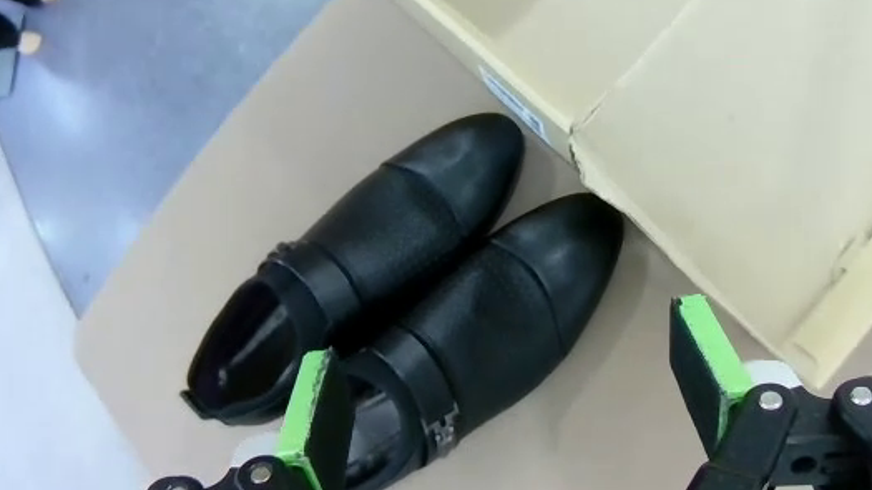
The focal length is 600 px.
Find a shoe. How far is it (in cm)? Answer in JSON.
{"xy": [331, 288], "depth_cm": 33.2}
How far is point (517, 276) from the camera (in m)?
0.351
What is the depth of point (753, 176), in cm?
30.4
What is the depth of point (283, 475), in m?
0.087
